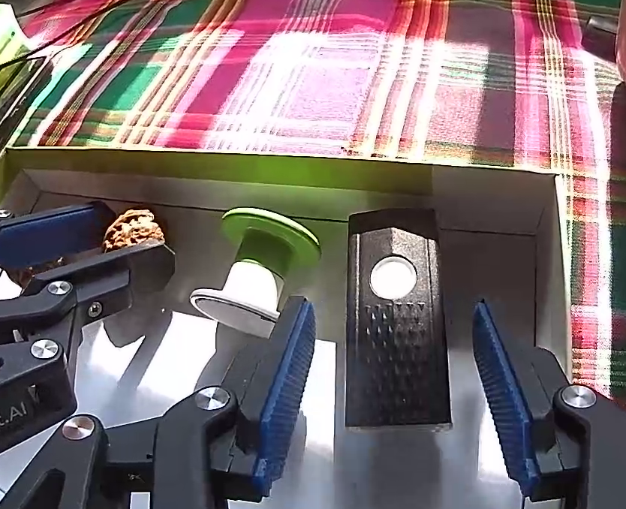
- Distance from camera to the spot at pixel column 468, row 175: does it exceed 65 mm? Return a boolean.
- True
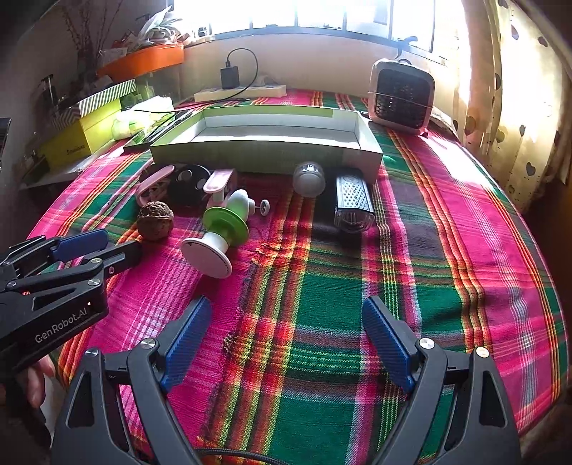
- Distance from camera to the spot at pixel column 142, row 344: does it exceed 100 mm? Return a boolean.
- False
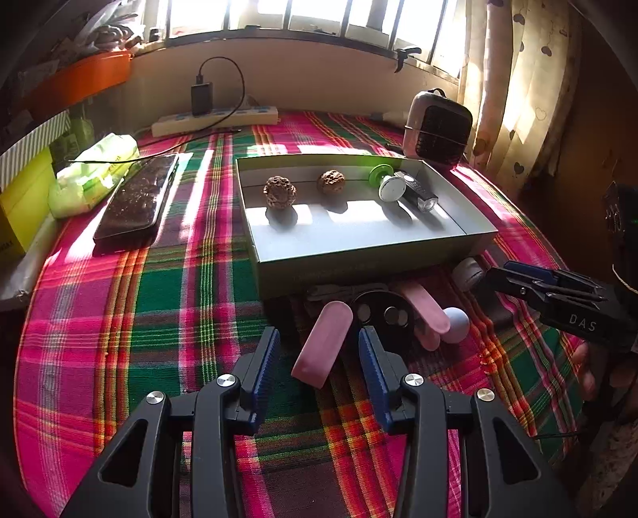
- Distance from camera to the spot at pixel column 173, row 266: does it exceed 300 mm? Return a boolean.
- False
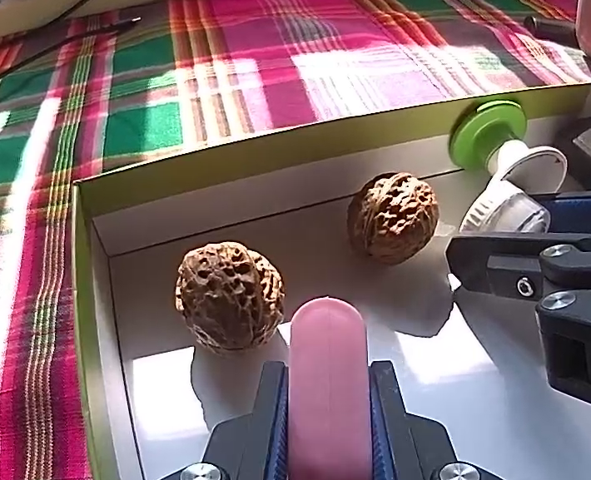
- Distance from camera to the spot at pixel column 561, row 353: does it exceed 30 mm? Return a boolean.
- True
